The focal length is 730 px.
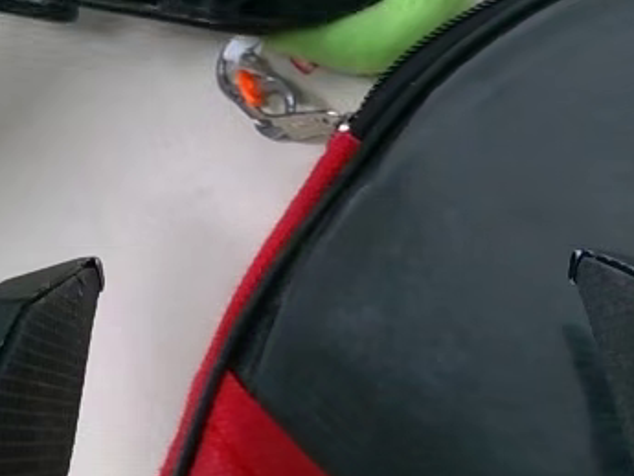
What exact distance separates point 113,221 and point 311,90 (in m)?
0.06

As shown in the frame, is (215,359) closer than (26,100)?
Yes

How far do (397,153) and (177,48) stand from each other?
0.08 meters

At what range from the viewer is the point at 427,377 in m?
0.13

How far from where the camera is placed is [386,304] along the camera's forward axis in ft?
0.45

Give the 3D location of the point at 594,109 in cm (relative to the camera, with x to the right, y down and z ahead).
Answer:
(5.5, -2.6, 14.8)

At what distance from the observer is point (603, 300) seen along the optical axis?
102 millimetres

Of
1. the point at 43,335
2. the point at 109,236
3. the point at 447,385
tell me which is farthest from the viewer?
the point at 109,236

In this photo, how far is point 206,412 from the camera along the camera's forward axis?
129 millimetres

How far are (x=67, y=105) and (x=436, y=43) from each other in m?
0.10

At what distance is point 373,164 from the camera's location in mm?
150

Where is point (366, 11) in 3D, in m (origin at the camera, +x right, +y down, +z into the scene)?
(0.012, -0.053, 0.170)

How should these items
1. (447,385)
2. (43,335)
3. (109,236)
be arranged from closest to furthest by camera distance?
1. (43,335)
2. (447,385)
3. (109,236)

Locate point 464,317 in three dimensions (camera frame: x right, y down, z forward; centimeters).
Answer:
(2.6, 1.4, 13.3)

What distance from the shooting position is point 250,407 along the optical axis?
0.415 ft

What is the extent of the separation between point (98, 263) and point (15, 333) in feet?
0.10

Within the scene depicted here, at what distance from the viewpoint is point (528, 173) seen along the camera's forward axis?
0.475ft

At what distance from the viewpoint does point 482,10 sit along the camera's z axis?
0.16 meters

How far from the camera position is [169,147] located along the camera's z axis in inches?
7.19

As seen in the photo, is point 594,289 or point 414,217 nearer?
point 594,289

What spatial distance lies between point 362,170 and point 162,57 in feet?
0.26

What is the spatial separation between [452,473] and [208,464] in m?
0.04

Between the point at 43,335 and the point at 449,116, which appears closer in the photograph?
the point at 43,335
